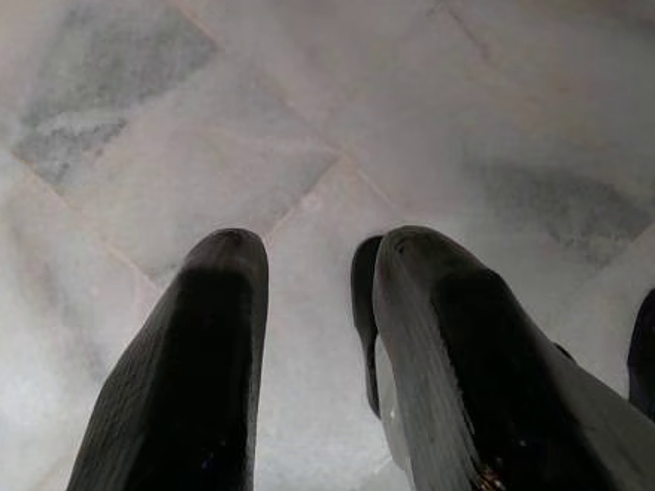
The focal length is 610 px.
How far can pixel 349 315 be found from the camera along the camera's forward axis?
0.647 metres

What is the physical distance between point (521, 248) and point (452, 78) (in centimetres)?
19.0

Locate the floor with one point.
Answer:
(94, 88)

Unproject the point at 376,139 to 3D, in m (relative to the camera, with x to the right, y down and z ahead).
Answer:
(0.051, -0.112, 0.641)

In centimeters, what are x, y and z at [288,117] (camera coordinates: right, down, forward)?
(-4.2, -13.7, 64.3)

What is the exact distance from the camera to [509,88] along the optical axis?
63.6cm

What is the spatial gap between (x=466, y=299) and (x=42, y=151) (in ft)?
2.214

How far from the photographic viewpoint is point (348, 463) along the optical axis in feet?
2.142

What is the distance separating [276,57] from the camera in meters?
0.641

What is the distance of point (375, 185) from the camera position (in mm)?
643

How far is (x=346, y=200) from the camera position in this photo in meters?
0.644

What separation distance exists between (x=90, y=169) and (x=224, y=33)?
210mm

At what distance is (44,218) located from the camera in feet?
2.134

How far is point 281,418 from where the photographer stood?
65.2 cm

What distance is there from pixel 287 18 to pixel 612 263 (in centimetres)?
42.4
